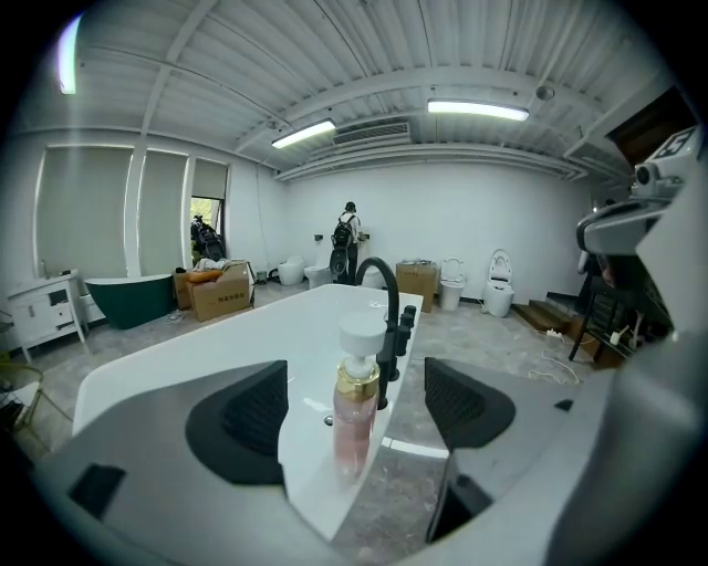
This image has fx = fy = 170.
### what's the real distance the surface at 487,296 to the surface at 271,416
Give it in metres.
2.963 m

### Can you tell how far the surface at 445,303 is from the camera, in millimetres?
2367 mm

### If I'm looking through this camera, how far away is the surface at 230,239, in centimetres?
275.2 cm

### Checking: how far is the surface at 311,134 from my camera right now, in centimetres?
188.6 cm

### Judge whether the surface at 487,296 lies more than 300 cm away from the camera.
No

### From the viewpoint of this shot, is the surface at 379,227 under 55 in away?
No

